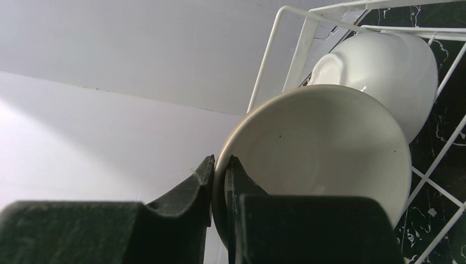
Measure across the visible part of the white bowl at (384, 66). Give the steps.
Actual size ≈ 7.8 cm
Opposite edges: (338, 45), (433, 102)
Apparent size = √((433 − 338)² + (102 − 45)²) = 111 px
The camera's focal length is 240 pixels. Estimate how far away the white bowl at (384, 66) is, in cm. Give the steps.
Depth = focal length × actual size / apparent size = 240 × 7.8 / 111 = 16.9 cm
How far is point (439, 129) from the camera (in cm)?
19.3
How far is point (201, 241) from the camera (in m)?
0.067
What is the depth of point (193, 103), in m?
0.722
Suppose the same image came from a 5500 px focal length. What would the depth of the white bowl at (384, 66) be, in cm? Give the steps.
Depth = focal length × actual size / apparent size = 5500 × 7.8 / 111 = 386.5 cm
